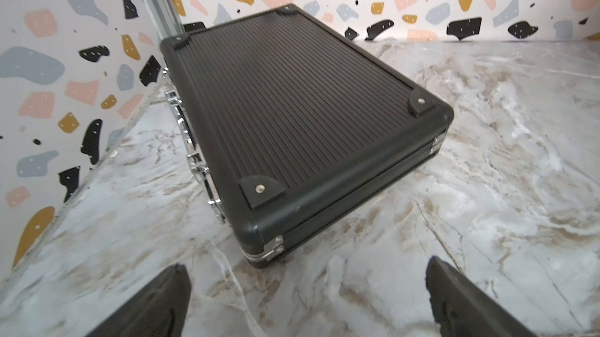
Q1. By how much should the gripper move forward to bring its tips level with the black case near (311, 124)?
A) 4 centimeters
B) 7 centimeters
C) 13 centimeters
D) 2 centimeters
A1. C)

